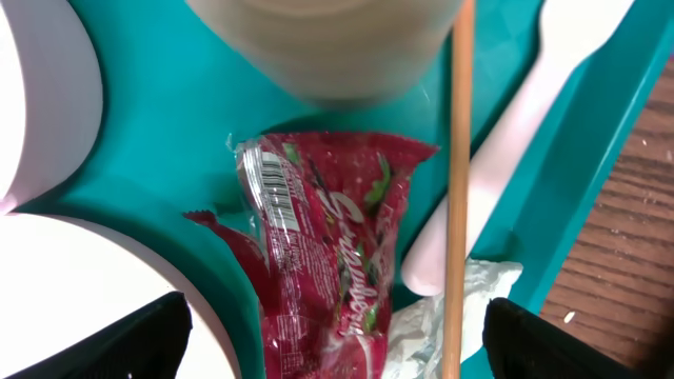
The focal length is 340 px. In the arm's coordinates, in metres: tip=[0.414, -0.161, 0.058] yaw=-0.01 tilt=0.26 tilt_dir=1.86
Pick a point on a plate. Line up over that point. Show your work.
Plate: at (85, 305)
Where the gripper would land: (336, 300)
Gap right in the picture ≈ -0.130 m
Gap up in the picture ≈ -0.041 m
Picture right, in the arm's axes = (cos(yaw), sin(yaw)) = (cos(-0.01), sin(-0.01)) = (1.000, -0.010)
Picture up, in the arm's axes = (-sin(yaw), cos(yaw)) = (0.010, 1.000)
Move = gap right × picture right + gap up × picture up = -0.130 × (1.000, -0.010) + (-0.041) × (0.010, 1.000) = (-0.130, -0.040) m
Target = tip + move = (0.414, -0.161) + (-0.130, -0.040) = (0.284, -0.201) m
Length of the move = √((-0.130)² + (-0.040)²) = 0.136 m
Lined up to begin with (within 0.02 m)? 0.136 ≥ 0.02, so no
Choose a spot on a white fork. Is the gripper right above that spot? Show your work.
White fork: at (527, 125)
Where the gripper would land: (336, 300)
Gap right in the picture ≈ 0.065 m
Gap up in the picture ≈ 0.051 m
Picture right, in the arm's axes = (cos(yaw), sin(yaw)) = (cos(-0.01), sin(-0.01)) = (1.000, -0.010)
Picture up, in the arm's axes = (-sin(yaw), cos(yaw)) = (0.010, 1.000)
Move = gap right × picture right + gap up × picture up = 0.065 × (1.000, -0.010) + 0.051 × (0.010, 1.000) = (0.066, 0.050) m
Target = tip + move = (0.414, -0.161) + (0.066, 0.050) = (0.480, -0.111) m
Length of the move = √(0.066² + 0.050²) = 0.083 m
Lined up (within 0.02 m)? 0.083 ≥ 0.02, so no
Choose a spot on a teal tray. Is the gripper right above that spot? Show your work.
Teal tray: at (138, 180)
Where the gripper would land: (336, 300)
Gap right in the picture ≈ -0.094 m
Gap up in the picture ≈ 0.024 m
Picture right, in the arm's axes = (cos(yaw), sin(yaw)) = (cos(-0.01), sin(-0.01)) = (1.000, -0.010)
Picture up, in the arm's axes = (-sin(yaw), cos(yaw)) = (0.010, 1.000)
Move = gap right × picture right + gap up × picture up = -0.094 × (1.000, -0.010) + 0.024 × (0.010, 1.000) = (-0.094, 0.025) m
Target = tip + move = (0.414, -0.161) + (-0.094, 0.025) = (0.320, -0.136) m
Length of the move = √((-0.094)² + 0.025²) = 0.097 m
Lined up (within 0.02 m)? 0.097 ≥ 0.02, so no
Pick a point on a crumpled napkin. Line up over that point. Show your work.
Crumpled napkin: at (470, 300)
Where the gripper would land: (336, 300)
Gap right in the picture ≈ 0.052 m
Gap up in the picture ≈ -0.020 m
Picture right, in the arm's axes = (cos(yaw), sin(yaw)) = (cos(-0.01), sin(-0.01)) = (1.000, -0.010)
Picture up, in the arm's axes = (-sin(yaw), cos(yaw)) = (0.010, 1.000)
Move = gap right × picture right + gap up × picture up = 0.052 × (1.000, -0.010) + (-0.020) × (0.010, 1.000) = (0.052, -0.021) m
Target = tip + move = (0.414, -0.161) + (0.052, -0.021) = (0.466, -0.182) m
Length of the move = √(0.052² + (-0.021)²) = 0.056 m
Lined up to begin with (within 0.02 m)? 0.056 ≥ 0.02, so no
